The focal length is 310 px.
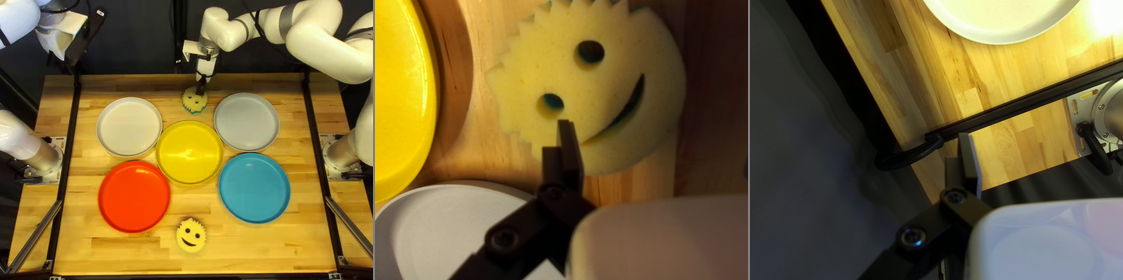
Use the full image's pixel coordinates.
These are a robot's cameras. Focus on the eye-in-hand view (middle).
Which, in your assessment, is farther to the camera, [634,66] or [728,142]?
[728,142]

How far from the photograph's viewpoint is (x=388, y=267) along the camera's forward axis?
308 millimetres

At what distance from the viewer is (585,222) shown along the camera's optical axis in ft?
0.254

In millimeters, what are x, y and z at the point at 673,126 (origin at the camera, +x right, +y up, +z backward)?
(58, 7, -169)

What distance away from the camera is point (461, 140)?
0.781ft

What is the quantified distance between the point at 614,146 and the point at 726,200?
0.322ft

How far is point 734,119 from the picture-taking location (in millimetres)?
198

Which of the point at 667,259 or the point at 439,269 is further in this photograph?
the point at 439,269

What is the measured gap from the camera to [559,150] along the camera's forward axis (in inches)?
5.04

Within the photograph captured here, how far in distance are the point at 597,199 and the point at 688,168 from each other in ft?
0.221

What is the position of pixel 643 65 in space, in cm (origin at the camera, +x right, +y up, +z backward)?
(4.0, 3.7, -15.7)

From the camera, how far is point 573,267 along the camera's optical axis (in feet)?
0.228

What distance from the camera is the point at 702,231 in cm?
7.3

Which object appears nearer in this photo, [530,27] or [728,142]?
[530,27]

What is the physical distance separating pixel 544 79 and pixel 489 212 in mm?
143

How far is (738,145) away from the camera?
0.204 metres

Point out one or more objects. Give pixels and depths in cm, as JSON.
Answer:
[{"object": "light wooden table", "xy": [489, 156], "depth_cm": 24.0}]
